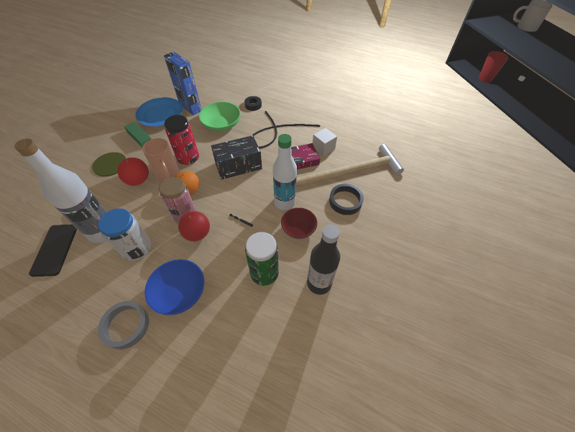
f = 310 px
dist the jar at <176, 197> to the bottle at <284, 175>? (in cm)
26.6
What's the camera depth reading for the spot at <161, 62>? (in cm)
129.1
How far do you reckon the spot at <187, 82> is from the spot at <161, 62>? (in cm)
41.1
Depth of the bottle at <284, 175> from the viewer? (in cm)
74.8
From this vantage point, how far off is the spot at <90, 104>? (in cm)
112.9
